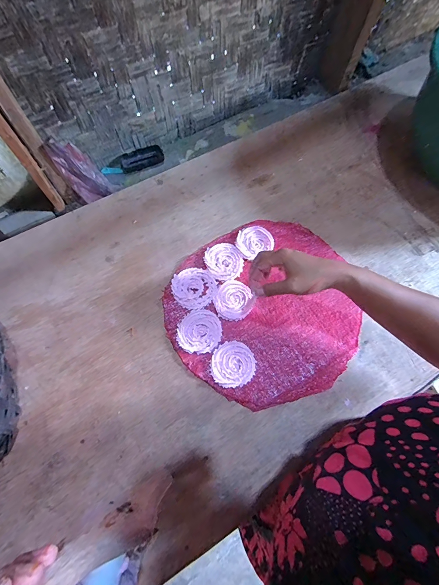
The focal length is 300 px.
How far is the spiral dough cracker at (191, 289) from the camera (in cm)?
55.2
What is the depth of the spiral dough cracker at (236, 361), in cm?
49.7
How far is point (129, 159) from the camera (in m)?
0.771
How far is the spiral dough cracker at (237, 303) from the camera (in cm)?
54.1
